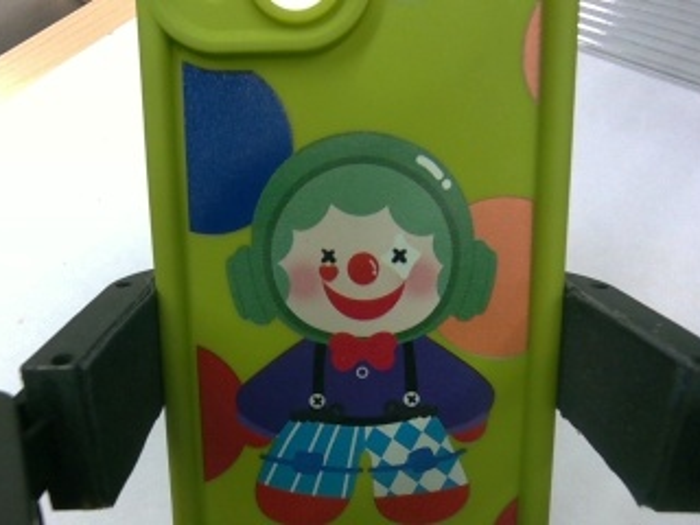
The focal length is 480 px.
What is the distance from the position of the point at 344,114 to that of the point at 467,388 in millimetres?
51

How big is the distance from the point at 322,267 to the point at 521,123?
3.9cm

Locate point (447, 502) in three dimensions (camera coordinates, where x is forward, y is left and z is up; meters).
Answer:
(0.089, -0.018, -0.044)

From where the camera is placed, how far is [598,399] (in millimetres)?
78

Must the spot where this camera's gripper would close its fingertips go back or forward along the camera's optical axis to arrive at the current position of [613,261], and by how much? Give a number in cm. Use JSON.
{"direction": "forward", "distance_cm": 10.3}

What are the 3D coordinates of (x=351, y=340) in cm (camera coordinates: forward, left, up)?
(8.0, 0.0, -1.3)

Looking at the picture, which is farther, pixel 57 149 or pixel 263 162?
pixel 57 149

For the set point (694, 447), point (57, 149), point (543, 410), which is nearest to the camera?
point (694, 447)

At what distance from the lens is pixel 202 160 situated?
0.242 feet

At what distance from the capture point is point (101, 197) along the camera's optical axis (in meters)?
0.250

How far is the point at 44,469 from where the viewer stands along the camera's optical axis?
0.197 ft

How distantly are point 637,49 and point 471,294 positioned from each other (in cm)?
28.3

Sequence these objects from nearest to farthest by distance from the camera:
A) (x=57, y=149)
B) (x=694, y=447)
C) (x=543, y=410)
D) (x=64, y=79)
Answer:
1. (x=694, y=447)
2. (x=543, y=410)
3. (x=57, y=149)
4. (x=64, y=79)

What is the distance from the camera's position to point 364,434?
82 mm

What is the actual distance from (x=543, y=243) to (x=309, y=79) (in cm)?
4.6

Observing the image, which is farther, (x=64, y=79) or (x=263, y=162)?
(x=64, y=79)

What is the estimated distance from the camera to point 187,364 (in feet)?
0.262

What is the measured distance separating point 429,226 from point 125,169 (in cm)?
23.5

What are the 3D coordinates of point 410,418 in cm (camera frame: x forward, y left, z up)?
(8.3, -1.0, -2.7)

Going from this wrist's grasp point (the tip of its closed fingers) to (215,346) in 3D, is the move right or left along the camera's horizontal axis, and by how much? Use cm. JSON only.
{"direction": "left", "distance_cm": 2.4}

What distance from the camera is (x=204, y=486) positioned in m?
0.082

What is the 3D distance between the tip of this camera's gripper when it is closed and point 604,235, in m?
0.160

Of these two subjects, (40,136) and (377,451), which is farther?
(40,136)

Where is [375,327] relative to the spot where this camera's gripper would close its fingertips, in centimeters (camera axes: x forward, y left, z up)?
(-3.5, -0.3, -0.3)

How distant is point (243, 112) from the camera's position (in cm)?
7.3

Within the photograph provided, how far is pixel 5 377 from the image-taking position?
0.198 meters

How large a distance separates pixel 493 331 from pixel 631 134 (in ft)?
0.734
